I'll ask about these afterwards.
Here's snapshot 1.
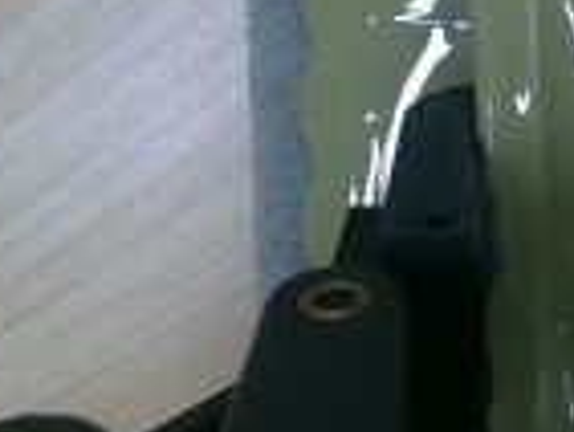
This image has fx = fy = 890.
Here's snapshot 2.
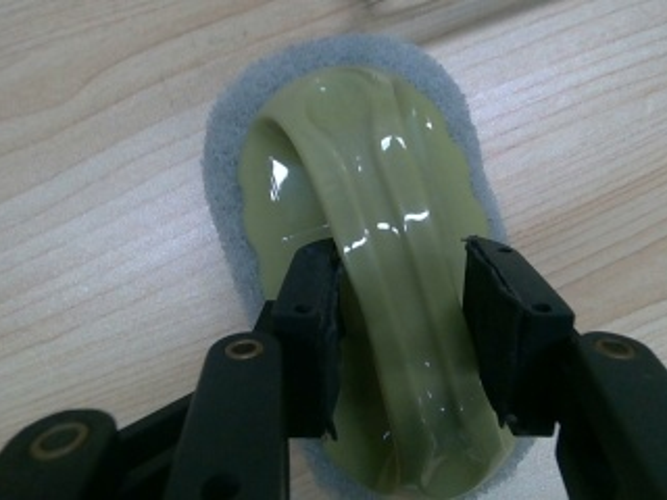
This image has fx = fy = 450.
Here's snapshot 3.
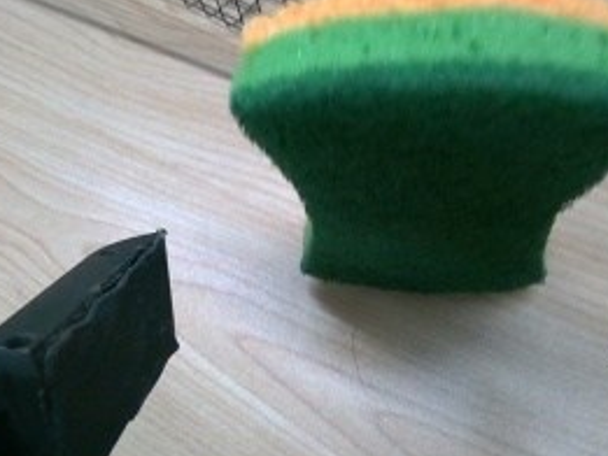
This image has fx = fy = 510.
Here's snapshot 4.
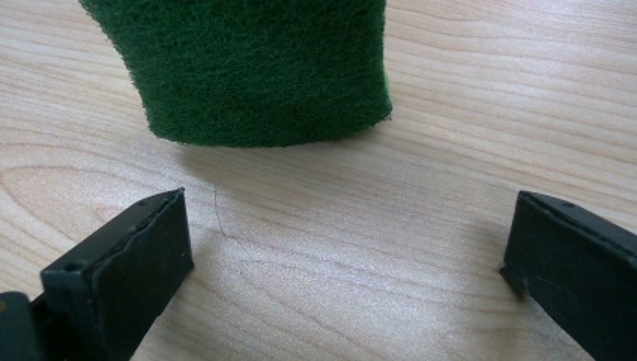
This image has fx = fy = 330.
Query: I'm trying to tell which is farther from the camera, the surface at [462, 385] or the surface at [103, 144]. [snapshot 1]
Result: It would be the surface at [103, 144].
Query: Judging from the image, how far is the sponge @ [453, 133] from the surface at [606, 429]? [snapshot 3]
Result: About 110mm.
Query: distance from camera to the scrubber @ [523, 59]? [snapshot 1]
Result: 86mm, roughly.
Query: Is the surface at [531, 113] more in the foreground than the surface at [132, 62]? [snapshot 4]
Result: No
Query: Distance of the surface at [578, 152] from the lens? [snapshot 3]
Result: The surface at [578, 152] sits about 83mm away.
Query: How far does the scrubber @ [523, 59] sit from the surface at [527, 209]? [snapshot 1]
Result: I'd say 15mm.
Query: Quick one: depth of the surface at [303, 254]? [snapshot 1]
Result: The camera is 140mm from the surface at [303, 254].
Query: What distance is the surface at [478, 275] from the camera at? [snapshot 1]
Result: 79mm.
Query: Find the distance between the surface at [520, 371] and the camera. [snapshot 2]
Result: Estimated at 75mm.
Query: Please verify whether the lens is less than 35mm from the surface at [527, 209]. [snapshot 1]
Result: No
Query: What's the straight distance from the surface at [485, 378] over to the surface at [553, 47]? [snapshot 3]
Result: approx 107mm
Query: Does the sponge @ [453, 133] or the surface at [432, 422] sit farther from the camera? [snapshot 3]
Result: The surface at [432, 422].
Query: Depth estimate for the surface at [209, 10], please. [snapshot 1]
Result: That's 168mm.
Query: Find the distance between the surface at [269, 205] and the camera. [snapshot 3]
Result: Estimated at 189mm.
